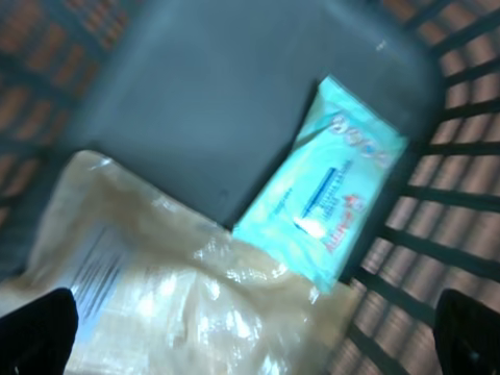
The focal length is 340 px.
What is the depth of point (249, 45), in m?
0.239
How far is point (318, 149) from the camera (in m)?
0.242
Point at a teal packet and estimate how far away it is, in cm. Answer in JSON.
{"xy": [302, 222], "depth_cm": 23.8}
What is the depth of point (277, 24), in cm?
24.1
